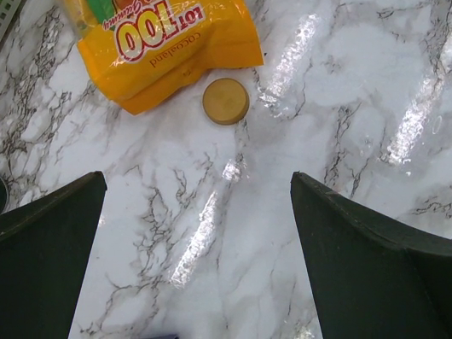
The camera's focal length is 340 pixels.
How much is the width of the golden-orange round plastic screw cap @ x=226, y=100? around 3.9 centimetres
